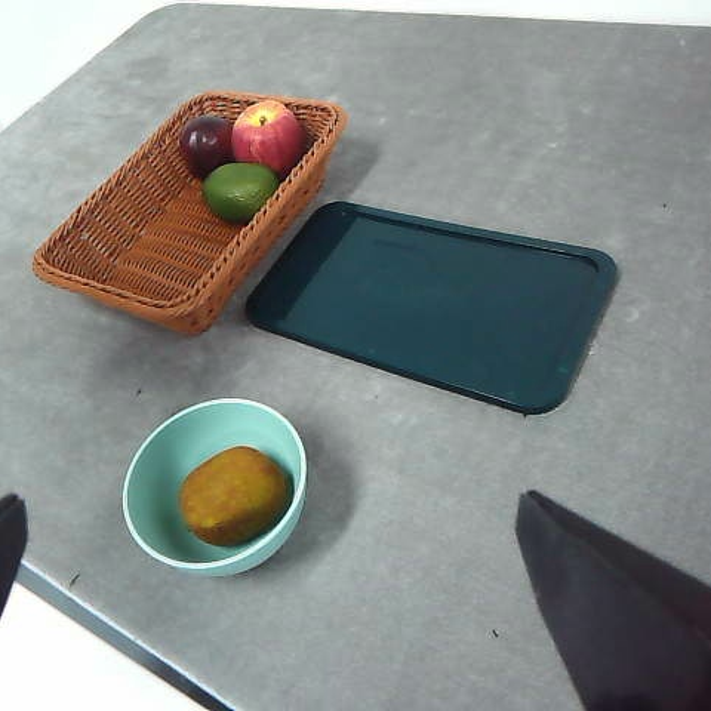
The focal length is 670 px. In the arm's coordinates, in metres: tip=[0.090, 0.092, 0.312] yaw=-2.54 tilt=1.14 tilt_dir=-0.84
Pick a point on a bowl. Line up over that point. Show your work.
Bowl: at (150, 511)
Spot straight below the gripper: below the picture
Offset right in the picture ≈ -0.151 m
Offset up in the picture ≈ 0.161 m
Picture right, in the arm's axes = (cos(yaw), sin(yaw)) = (cos(-2.54), sin(-2.54)) = (-0.824, -0.566)
Picture up, in the arm's axes = (-sin(yaw), cos(yaw)) = (0.566, -0.824)
Move = offset right × picture right + offset up × picture up = -0.151 × (-0.824, -0.566) + 0.161 × (0.566, -0.824) = (0.216, -0.047) m
Goal = tip + move = (0.090, 0.092) + (0.216, -0.047) = (0.306, 0.045) m
Length of the move = √(0.216² + (-0.047)²) = 0.221 m
Lined up already (within 0.02 m)? 0.221 ≥ 0.02, so no
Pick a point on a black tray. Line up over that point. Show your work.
Black tray: at (434, 304)
Spot straight below the gripper: below the picture
Offset right in the picture ≈ 0.058 m
Offset up in the picture ≈ 0.334 m
Picture right, in the arm's axes = (cos(yaw), sin(yaw)) = (cos(-2.54), sin(-2.54)) = (-0.824, -0.566)
Picture up, in the arm's axes = (-sin(yaw), cos(yaw)) = (0.566, -0.824)
Move = offset right × picture right + offset up × picture up = 0.058 × (-0.824, -0.566) + 0.334 × (0.566, -0.824) = (0.141, -0.308) m
Goal = tip + move = (0.090, 0.092) + (0.141, -0.308) = (0.231, -0.216) m
Length of the move = √(0.141² + (-0.308)²) = 0.339 m
Lined up already (within 0.02 m)? 0.339 ≥ 0.02, so no
